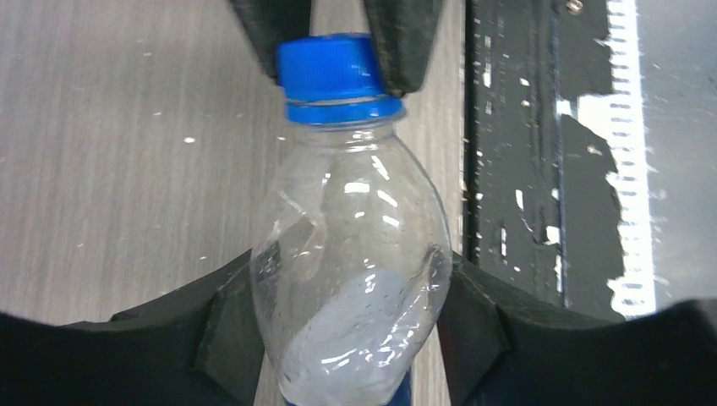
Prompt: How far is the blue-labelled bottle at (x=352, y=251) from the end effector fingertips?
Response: I estimate 6.5 centimetres.

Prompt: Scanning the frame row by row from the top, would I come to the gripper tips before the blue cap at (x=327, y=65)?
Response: No.

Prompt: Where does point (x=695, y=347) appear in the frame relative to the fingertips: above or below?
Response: Point (x=695, y=347) appears below the fingertips in the frame.

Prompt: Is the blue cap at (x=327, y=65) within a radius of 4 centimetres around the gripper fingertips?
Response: no

